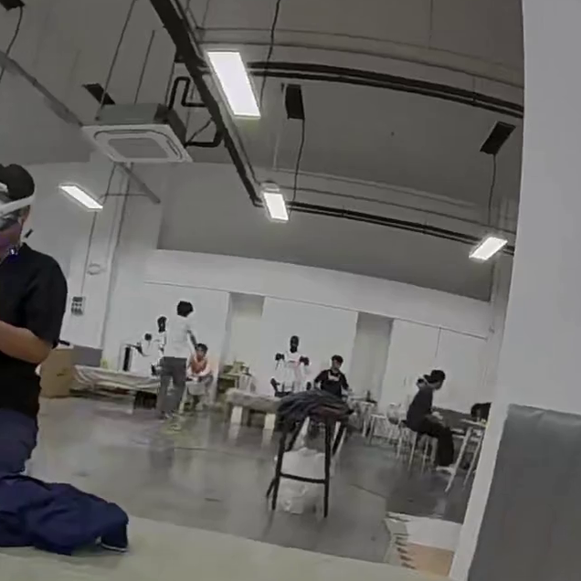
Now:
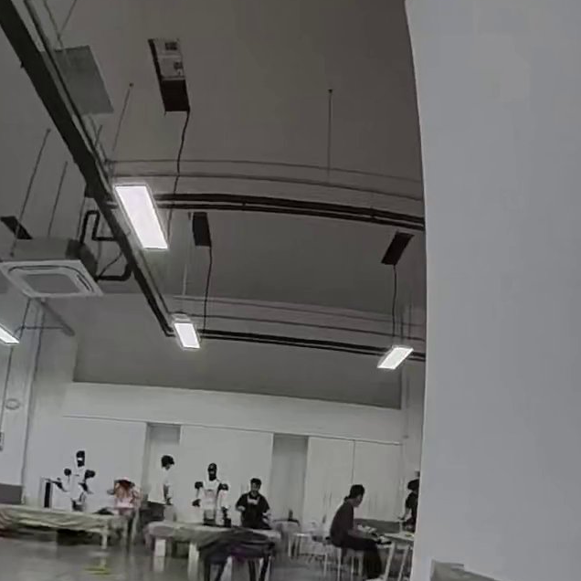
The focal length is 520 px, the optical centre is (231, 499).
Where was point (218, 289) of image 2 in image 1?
[310, 163]
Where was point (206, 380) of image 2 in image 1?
[293, 253]
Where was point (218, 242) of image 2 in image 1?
[311, 116]
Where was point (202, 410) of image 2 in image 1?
[287, 283]
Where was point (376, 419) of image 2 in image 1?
[463, 309]
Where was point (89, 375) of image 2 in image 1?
[173, 243]
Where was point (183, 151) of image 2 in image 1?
[277, 21]
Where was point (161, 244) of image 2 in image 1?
[253, 112]
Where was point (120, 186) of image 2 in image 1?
[211, 52]
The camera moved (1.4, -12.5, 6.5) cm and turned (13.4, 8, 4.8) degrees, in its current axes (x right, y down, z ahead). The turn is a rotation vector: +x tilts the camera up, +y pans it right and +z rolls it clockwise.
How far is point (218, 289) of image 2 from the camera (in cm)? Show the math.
Same point in image 1: (310, 163)
Lens distortion: too large to triangulate
Depth ~ 974.0 cm
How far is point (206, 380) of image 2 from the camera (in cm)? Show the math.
Same point in image 1: (293, 253)
Lens distortion: too large to triangulate
Depth ~ 892.4 cm
